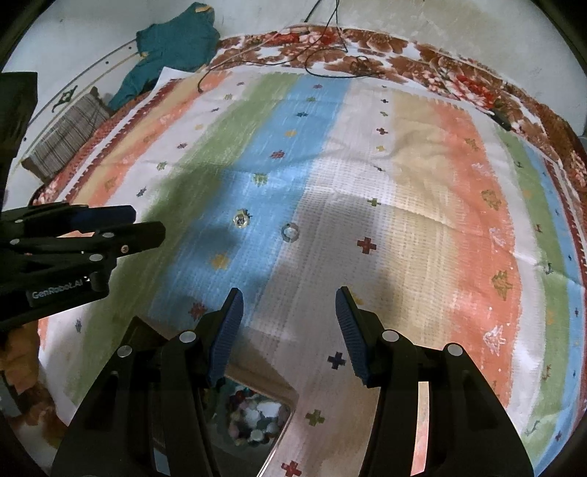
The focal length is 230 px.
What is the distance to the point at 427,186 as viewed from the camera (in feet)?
0.82

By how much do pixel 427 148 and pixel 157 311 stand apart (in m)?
0.43

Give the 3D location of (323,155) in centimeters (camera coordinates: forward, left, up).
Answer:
(29.1, -4.1, 11.5)

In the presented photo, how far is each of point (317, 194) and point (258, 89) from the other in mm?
346

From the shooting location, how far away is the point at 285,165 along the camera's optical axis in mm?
289

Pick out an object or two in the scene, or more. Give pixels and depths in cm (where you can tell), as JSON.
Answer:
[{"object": "plain silver ring", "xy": [291, 232]}, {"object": "checked cushion", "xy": [62, 143]}, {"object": "stone", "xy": [240, 220], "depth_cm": 25.4}, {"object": "metal box", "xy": [257, 415], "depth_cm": 14.6}]

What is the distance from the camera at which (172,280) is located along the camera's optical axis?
0.22 meters

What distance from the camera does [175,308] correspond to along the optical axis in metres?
0.21

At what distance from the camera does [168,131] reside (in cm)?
37.8

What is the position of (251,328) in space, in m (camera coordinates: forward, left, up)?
(0.196, 0.039, -0.083)

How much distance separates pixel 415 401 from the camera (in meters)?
0.04

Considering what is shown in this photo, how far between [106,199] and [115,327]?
0.811ft

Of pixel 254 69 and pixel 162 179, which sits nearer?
pixel 162 179

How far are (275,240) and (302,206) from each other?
5.1 centimetres

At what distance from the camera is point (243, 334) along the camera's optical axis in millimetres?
194

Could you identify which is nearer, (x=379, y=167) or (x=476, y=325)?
(x=476, y=325)

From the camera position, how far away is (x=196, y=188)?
28.5 cm

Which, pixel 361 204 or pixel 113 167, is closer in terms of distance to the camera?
pixel 361 204
